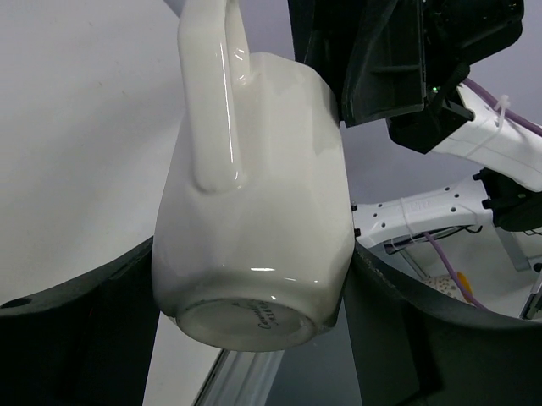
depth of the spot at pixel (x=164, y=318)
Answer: Approximately 43.6 cm.
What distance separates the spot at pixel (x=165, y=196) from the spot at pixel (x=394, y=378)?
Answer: Approximately 8.8 cm.
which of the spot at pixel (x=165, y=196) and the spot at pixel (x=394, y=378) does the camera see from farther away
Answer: The spot at pixel (x=165, y=196).
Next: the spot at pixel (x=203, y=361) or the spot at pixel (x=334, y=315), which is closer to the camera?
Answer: The spot at pixel (x=334, y=315).
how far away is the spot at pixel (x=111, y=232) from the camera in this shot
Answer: Approximately 43.5 cm.
